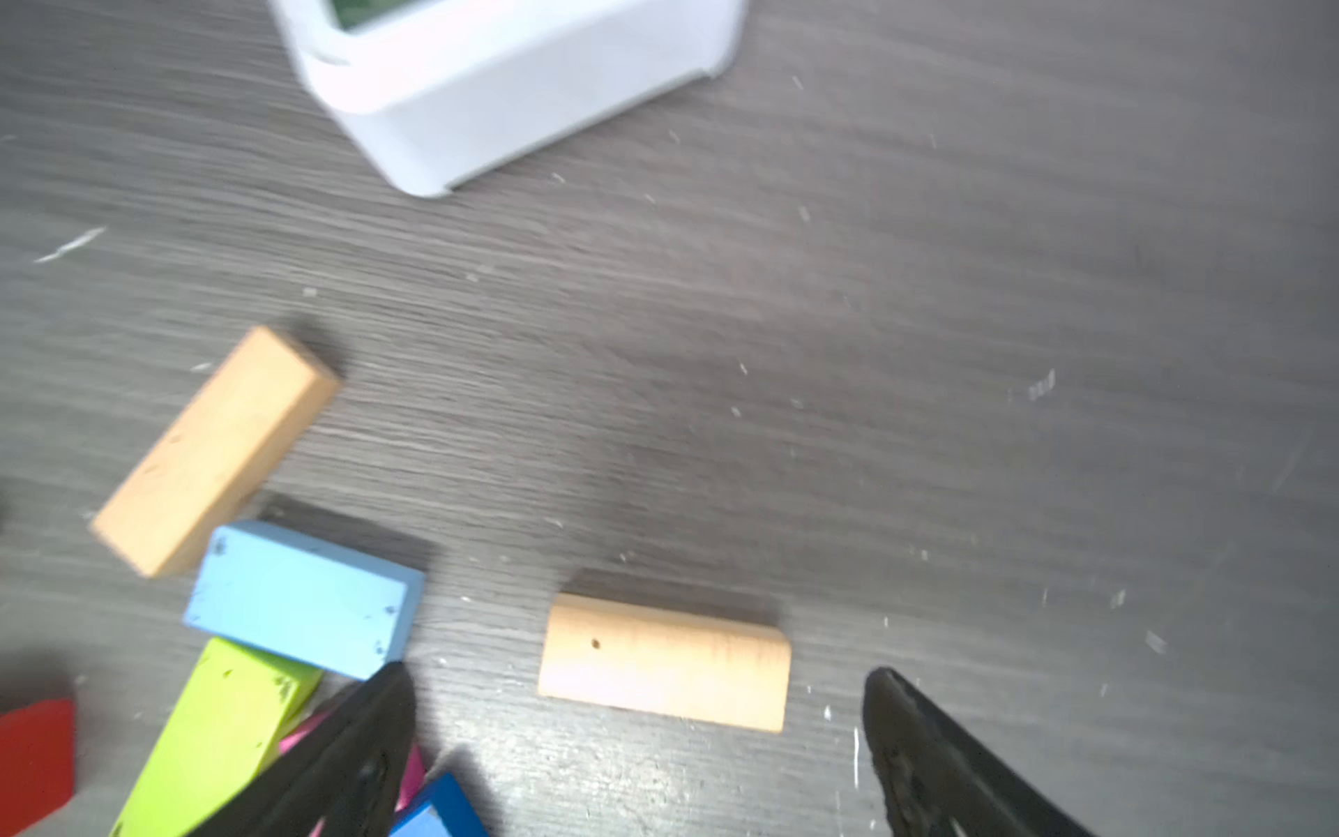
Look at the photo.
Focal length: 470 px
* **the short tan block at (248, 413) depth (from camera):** 14.6 cm
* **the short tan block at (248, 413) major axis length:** 8.2 cm
